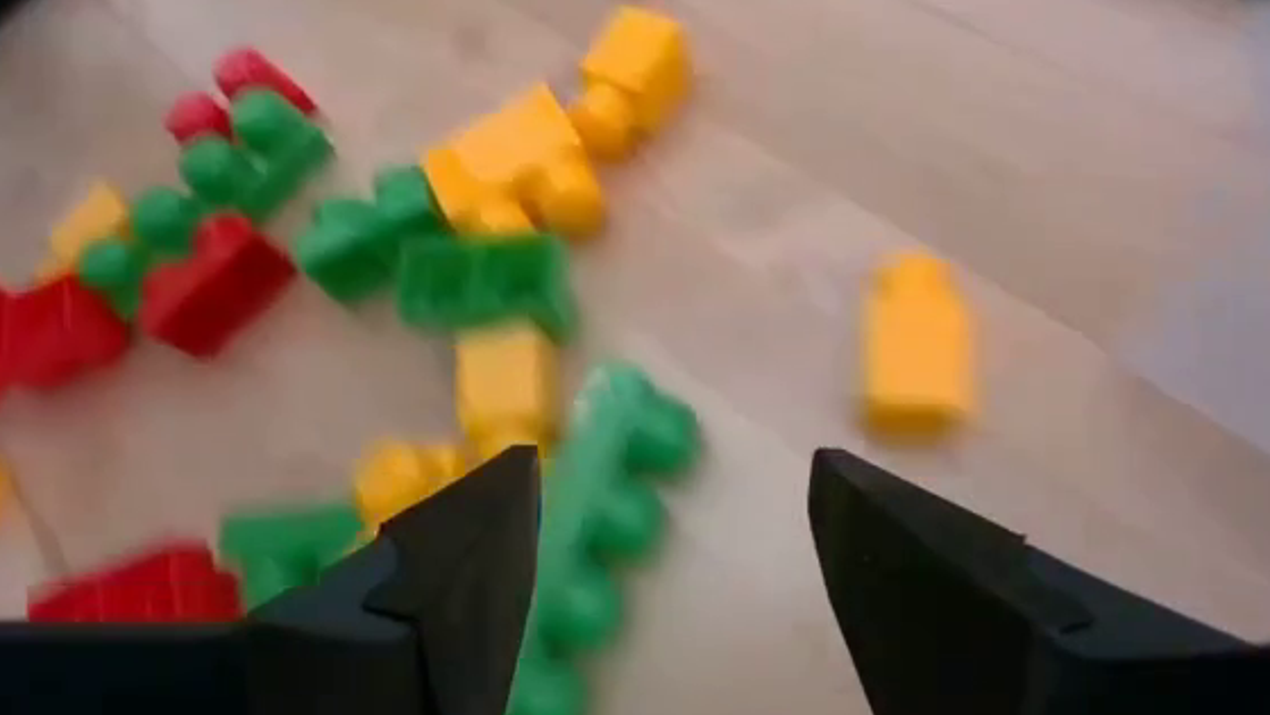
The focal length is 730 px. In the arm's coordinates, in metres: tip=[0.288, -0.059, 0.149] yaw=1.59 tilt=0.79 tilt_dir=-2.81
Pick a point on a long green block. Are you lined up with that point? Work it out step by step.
Long green block: pixel (599, 498)
Spot straight below the gripper: (777, 564)
Error right in the picture ≈ -0.054 m
Error up in the picture ≈ 0.019 m
Picture right, in the arm's axes = (cos(yaw), sin(yaw)) = (cos(1.59), sin(1.59)) = (-0.019, 1.000)
Picture up, in the arm's axes = (-sin(yaw), cos(yaw)) = (-1.000, -0.019)
Move = error right * picture right + error up * picture up = -0.054 * (-0.019, 1.000) + 0.019 * (-1.000, -0.019) = (-0.018, -0.054) m
Goal = tip + move = (0.288, -0.059) + (-0.018, -0.054) = (0.270, -0.113) m
Distance to move = sqrt((-0.018)^2 + (-0.054)^2) = 0.057 m
Lined up (within 0.02 m)? 0.057 >= 0.02, so no
